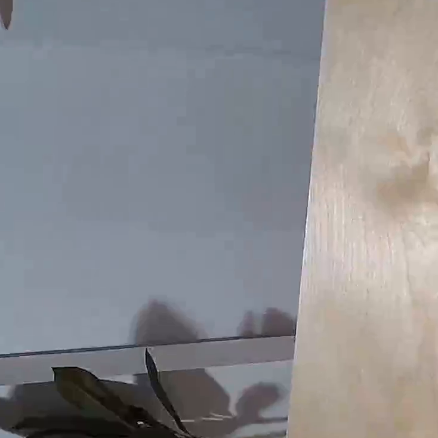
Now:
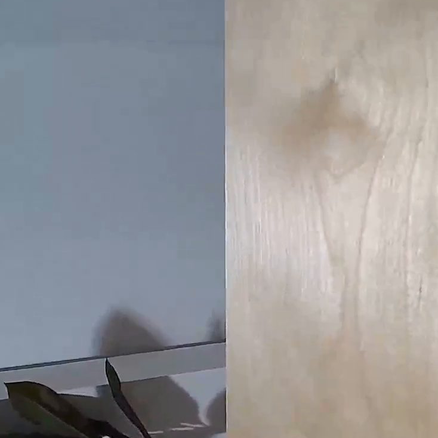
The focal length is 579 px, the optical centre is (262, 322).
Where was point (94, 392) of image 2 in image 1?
[133, 380]
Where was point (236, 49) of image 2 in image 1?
[330, 109]
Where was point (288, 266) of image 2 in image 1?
[369, 302]
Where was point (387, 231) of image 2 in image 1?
out of view
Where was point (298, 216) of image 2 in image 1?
[382, 264]
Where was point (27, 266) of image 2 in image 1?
[75, 257]
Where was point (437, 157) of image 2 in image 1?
out of view
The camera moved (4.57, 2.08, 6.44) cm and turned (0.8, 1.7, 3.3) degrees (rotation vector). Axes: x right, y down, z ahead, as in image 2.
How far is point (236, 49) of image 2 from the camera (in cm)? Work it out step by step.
In image 1: (330, 109)
Lens distortion: too large to triangulate
Depth by eye ≈ 36.2 cm
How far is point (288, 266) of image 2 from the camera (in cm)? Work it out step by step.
In image 1: (369, 302)
Lens distortion: small
Corrected for the turn = (369, 302) rotated by (-0.8, -1.7, -3.3) degrees = (350, 305)
Disparity in x = 350 - 288 = 62 px
Pixels from centre = 350 - 262 = 88 px
Depth = (focal length · move right - pixels from centre · move ahead) / disparity = (579 · 4.57 - 88 · 6.44) / 62 = (2646.03 - 566.72) / 62 = 2079.31 / 62 = 33.5 cm
